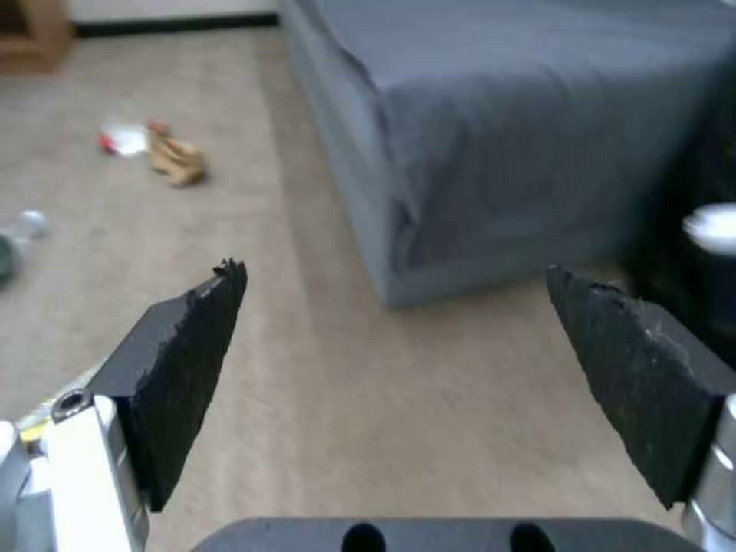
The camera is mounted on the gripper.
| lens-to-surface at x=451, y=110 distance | 17.2 inches |
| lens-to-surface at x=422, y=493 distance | 18.1 inches |
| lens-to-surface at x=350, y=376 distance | 22.1 inches |
